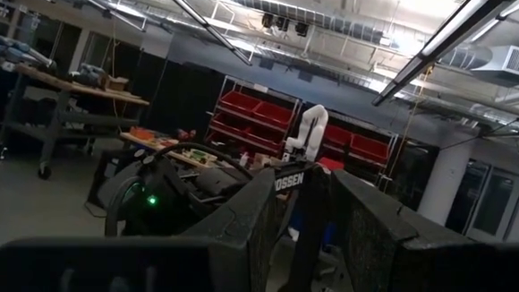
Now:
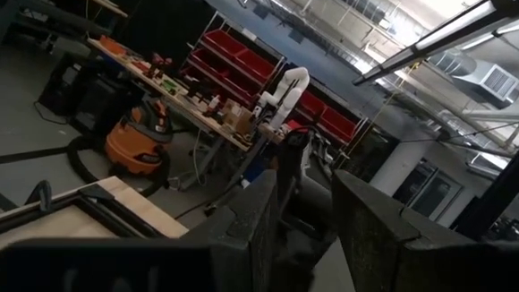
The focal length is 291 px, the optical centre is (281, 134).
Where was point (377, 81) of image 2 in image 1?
[396, 95]
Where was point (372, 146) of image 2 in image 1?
[413, 160]
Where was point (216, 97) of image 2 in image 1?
[245, 154]
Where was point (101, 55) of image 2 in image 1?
[133, 145]
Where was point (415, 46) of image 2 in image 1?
[422, 53]
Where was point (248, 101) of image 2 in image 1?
[276, 150]
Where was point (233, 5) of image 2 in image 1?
[239, 66]
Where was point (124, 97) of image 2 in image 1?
hidden
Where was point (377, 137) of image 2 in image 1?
[415, 150]
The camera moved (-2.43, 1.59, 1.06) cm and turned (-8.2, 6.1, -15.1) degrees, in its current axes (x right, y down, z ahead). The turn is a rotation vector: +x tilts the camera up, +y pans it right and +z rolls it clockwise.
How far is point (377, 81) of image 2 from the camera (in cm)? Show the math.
Same point in image 1: (396, 95)
Lens distortion: small
Corrected for the turn = (396, 95) rotated by (8.2, -6.1, 15.1) degrees = (375, 82)
Disparity in x = 375 - 377 = -2 px, too small to triangulate
Depth by eye ~ 484.4 cm
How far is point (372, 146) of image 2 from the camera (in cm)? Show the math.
Same point in image 1: (413, 160)
Lens distortion: small
Corrected for the turn = (413, 160) rotated by (8.2, -6.1, 15.1) degrees = (371, 146)
Disparity in x = 371 - 372 = -1 px, too small to triangulate
Depth by eye ~ 495.8 cm
